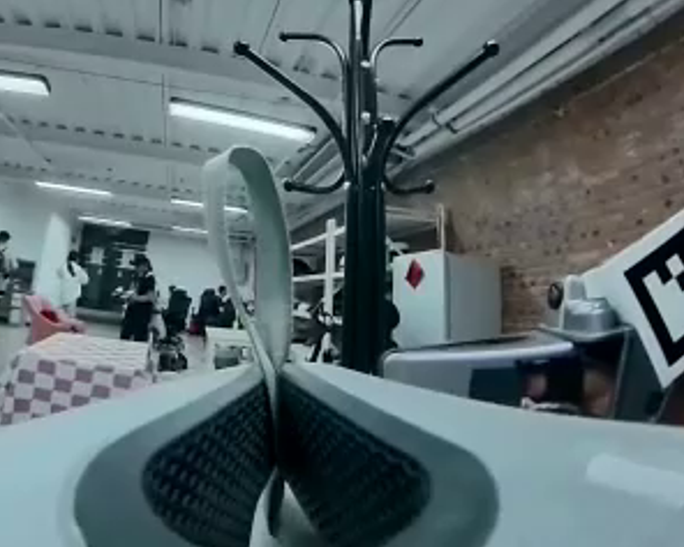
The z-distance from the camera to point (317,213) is 16.6 feet.
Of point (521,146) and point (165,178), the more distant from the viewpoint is point (165,178).
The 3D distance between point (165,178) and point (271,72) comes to 15.3 feet.
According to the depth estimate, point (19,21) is 4.6 feet from the camera.
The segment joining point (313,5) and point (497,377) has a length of 7.6 feet.
